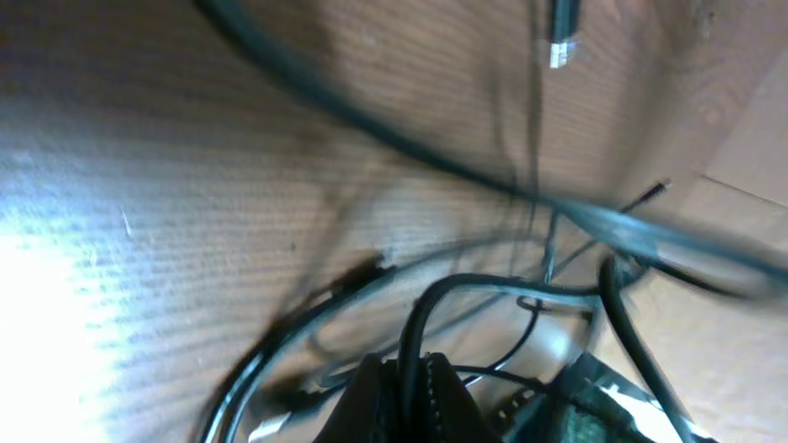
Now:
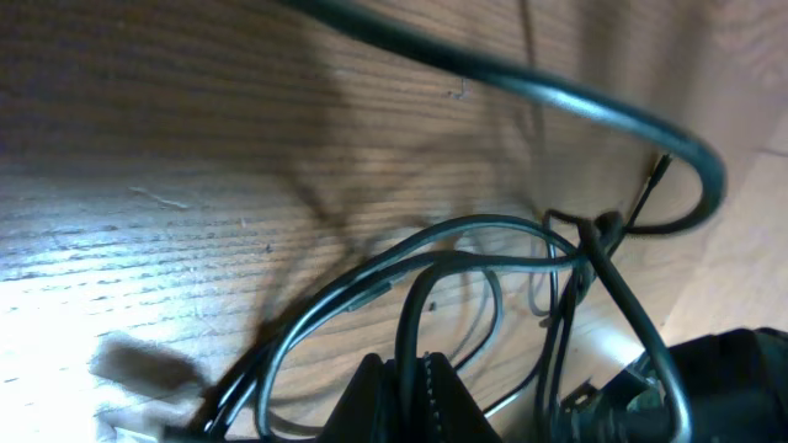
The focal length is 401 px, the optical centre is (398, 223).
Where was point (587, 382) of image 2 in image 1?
[536, 377]
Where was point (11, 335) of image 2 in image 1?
[76, 313]
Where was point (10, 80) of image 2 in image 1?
[118, 97]
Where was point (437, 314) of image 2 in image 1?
hidden
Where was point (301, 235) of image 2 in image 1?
[320, 236]
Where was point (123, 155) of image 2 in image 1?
[191, 162]
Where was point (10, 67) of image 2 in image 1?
[120, 86]
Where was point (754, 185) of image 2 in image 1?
[691, 206]
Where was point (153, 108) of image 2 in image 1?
[222, 123]
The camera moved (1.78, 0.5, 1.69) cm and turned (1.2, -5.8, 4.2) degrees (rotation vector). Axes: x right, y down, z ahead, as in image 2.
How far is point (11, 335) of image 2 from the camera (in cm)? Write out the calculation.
Match in image 1: (76, 313)
Lens distortion: small
Corrected for the turn = (76, 313) rotated by (-1.2, 5.8, -4.2) degrees = (144, 336)
Disparity in x = 144 − 11 = 133 px
Pixels from centre = 144 − 398 = -254 px
Depth = (focal length × move right − pixels from centre × move ahead) / disparity = (401 × 1.78 − (-254) × 1.69) / 133 = (713.78 − (-429.26)) / 133 = 1143.04 / 133 = 8.6 cm
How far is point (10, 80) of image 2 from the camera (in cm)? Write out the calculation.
Match in image 1: (118, 97)
Lens distortion: small
Corrected for the turn = (118, 97) rotated by (-1.2, 5.8, -4.2) degrees = (169, 132)
Disparity in x = 169 − 10 = 159 px
Pixels from centre = 169 − 398 = -229 px
Depth = (focal length × move right − pixels from centre × move ahead) / disparity = (401 × 1.78 − (-229) × 1.69) / 159 = (713.78 − (-387.01)) / 159 = 1100.79 / 159 = 6.9 cm
